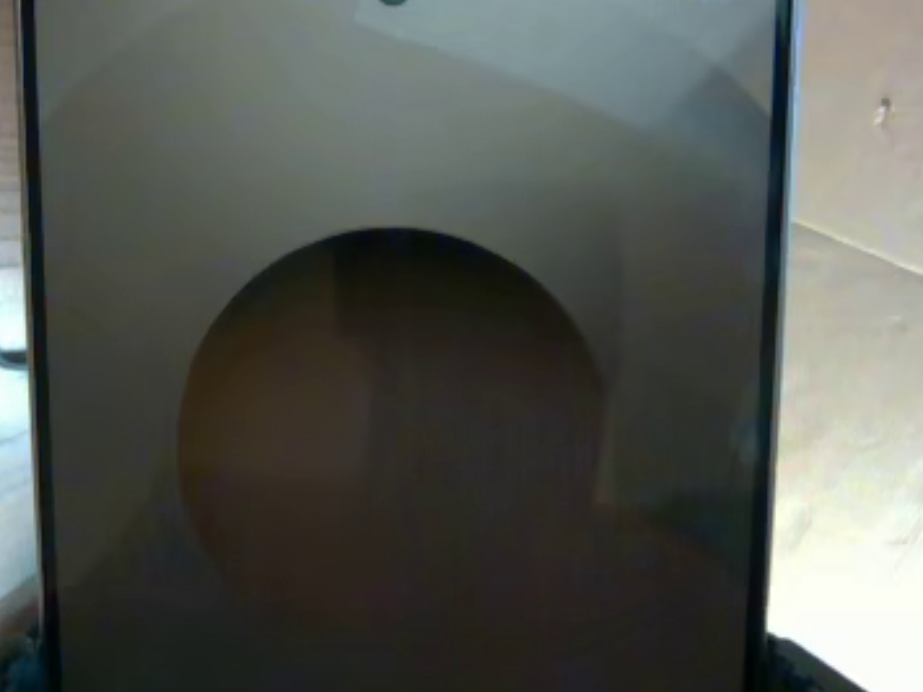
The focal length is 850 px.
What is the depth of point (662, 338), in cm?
8.3
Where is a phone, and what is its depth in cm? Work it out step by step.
Position in the image: (405, 156)
Endpoints: (35, 392), (776, 392)
Size in the image = 776 - 35 = 741 px
True size ≈ 7.5 cm
Depth = focal length * true size / size in the image = 850 * 7.5 / 741 = 8.6 cm
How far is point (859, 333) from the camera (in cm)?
76.6
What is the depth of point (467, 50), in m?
0.081
